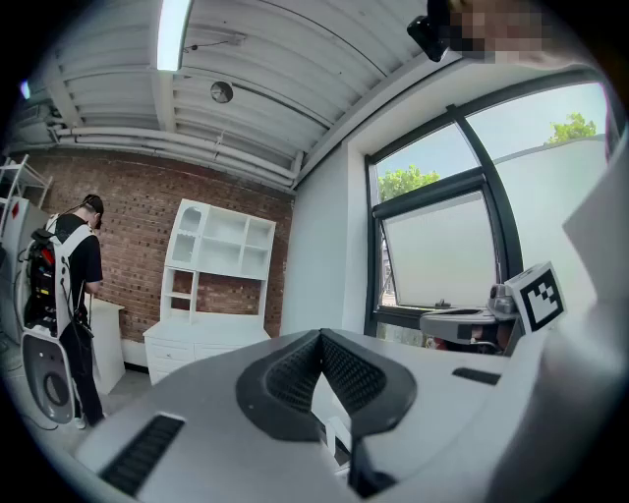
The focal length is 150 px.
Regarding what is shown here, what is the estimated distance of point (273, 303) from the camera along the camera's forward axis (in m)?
1.804

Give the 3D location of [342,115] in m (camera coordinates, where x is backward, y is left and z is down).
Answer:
(-1.218, -0.286, -1.435)

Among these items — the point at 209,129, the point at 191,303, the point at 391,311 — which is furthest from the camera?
the point at 209,129

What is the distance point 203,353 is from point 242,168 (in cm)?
190.6

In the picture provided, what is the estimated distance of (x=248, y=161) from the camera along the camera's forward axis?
1454mm

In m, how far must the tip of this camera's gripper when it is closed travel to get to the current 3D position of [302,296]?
1.409

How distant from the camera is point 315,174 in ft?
5.712

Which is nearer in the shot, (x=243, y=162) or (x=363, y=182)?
(x=363, y=182)

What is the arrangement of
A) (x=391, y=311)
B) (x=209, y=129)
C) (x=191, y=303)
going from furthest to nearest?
(x=209, y=129)
(x=191, y=303)
(x=391, y=311)

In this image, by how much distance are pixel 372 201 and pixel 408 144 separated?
2.159 ft

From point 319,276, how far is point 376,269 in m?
0.471

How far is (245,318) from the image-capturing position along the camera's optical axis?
148.3 centimetres

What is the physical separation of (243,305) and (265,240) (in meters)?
0.833

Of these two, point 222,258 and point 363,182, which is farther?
point 222,258

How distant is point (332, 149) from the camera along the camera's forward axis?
4.910 ft

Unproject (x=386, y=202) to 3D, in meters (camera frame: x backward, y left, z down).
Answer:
(-1.117, -0.587, -0.403)

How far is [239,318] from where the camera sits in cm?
145.3

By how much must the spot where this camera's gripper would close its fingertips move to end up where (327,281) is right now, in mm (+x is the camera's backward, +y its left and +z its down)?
(-1037, -90, 181)

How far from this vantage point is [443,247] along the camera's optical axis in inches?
33.40

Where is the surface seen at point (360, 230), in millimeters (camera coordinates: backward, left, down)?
(-1142, -357, -170)

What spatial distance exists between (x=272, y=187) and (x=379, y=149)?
4.859 feet

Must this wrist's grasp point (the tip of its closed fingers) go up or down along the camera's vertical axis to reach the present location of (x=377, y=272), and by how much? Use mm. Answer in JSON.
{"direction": "down", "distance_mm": 108}

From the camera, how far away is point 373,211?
120.9 centimetres

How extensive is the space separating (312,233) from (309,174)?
3.262 ft

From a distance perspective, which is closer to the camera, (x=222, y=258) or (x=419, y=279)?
(x=419, y=279)

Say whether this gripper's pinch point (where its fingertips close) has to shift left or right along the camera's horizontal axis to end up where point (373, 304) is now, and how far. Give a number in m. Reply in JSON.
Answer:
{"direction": "right", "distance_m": 0.436}

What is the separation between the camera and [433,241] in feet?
2.991
